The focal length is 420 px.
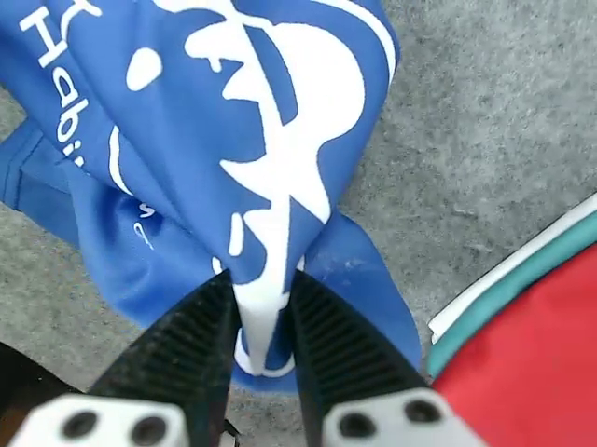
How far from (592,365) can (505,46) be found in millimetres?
171

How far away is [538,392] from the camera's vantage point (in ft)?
0.726

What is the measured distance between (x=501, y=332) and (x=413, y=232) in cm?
6.9

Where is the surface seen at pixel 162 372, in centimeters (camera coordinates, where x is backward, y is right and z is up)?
(-8.6, -2.6, -3.2)

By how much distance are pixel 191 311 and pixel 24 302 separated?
207 millimetres

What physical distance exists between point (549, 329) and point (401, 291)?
3.06 inches

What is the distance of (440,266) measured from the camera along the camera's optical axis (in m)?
0.253

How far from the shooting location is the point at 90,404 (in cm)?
7.6

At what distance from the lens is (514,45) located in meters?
0.215

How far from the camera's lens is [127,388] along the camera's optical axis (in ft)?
0.265

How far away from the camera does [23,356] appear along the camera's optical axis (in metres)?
0.270

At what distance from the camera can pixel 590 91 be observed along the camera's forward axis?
0.223 m

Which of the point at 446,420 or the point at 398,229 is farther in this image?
the point at 398,229

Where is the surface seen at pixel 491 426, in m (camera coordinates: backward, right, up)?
(-0.223, 0.104, -0.110)

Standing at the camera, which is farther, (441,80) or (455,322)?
(455,322)

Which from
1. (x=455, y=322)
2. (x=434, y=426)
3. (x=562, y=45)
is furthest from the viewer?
(x=455, y=322)

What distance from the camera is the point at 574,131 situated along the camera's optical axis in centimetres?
23.0

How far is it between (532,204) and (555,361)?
0.279ft

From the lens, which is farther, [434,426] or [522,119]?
[522,119]

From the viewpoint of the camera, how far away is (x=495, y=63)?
0.218 meters

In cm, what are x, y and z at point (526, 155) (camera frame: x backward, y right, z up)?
(-23.3, 12.8, 3.4)

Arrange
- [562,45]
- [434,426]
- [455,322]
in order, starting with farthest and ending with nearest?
[455,322] > [562,45] > [434,426]

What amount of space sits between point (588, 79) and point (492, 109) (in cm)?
5.1
